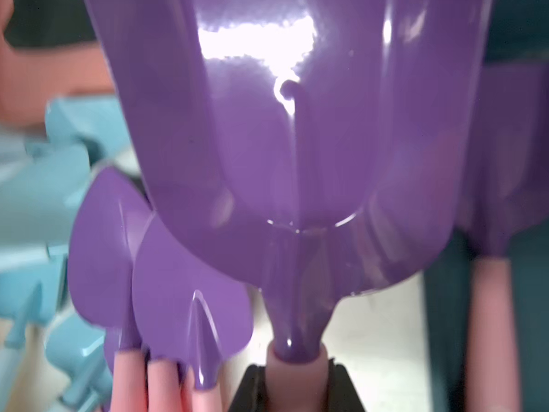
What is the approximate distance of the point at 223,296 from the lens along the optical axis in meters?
0.191

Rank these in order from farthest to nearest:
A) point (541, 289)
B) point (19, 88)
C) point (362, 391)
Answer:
1. point (19, 88)
2. point (362, 391)
3. point (541, 289)

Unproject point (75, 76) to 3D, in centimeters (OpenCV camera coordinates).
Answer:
(-16.8, -10.3, 27.3)

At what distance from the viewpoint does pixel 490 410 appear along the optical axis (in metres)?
0.128

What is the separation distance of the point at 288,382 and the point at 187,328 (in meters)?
0.141

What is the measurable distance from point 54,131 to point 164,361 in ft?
0.604

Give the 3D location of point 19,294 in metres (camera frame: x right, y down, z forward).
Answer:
(-0.211, 0.069, 0.270)

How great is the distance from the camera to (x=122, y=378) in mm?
198

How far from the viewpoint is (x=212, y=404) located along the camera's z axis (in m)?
0.195

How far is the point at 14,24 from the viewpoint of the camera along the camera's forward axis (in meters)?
0.275

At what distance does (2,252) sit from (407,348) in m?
0.289

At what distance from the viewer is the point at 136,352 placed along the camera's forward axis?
0.204 m

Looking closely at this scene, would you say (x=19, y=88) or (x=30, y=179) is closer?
(x=30, y=179)

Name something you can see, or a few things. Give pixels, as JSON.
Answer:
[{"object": "purple shovel", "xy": [279, 121]}]

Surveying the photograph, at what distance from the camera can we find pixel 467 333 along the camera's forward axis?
0.143m

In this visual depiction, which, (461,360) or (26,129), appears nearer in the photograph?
(461,360)

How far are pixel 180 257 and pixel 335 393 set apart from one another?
0.131 metres

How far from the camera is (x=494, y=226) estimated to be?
0.511ft
